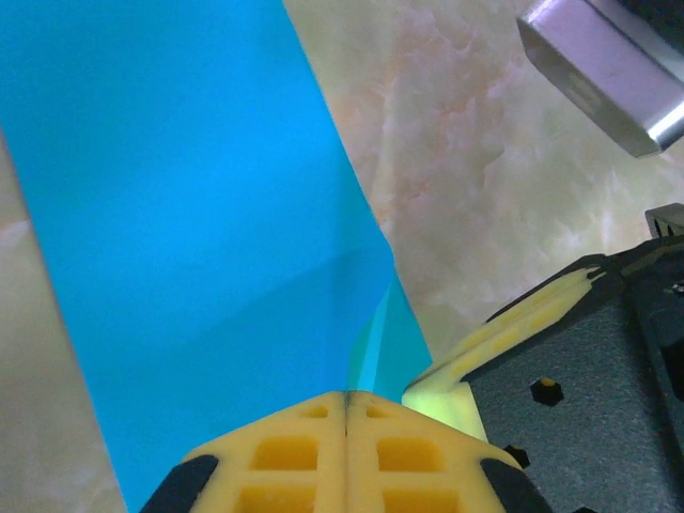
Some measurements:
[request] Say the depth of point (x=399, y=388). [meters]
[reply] Looks like 0.139 meters.
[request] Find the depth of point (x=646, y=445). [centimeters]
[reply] Roughly 7.7 centimeters from the viewpoint.
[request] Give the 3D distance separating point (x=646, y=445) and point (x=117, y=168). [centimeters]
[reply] Roughly 14.2 centimeters in a straight line.
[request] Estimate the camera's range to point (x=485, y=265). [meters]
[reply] Depth: 0.170 meters.
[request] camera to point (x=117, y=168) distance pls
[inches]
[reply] Depth: 4.7 inches.
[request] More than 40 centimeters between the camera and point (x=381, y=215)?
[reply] no
